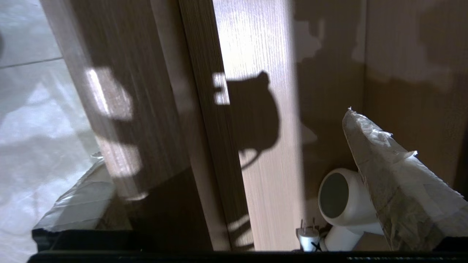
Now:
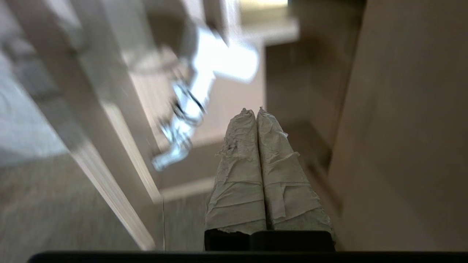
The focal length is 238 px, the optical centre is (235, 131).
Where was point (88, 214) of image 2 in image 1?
out of view
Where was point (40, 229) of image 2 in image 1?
out of view
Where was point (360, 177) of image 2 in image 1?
out of view
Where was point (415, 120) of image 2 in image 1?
out of view
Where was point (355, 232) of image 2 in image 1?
out of view
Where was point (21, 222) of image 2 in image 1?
out of view
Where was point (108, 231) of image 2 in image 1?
out of view
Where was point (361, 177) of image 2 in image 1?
out of view
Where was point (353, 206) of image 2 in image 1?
out of view
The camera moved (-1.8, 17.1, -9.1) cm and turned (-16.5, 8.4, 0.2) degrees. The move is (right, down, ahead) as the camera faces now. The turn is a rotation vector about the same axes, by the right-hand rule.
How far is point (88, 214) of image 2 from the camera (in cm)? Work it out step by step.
In image 1: out of view, so can't triangulate
Depth ≈ 58.1 cm
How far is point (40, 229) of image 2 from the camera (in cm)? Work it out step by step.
In image 1: out of view, so can't triangulate
Depth ≈ 55.6 cm
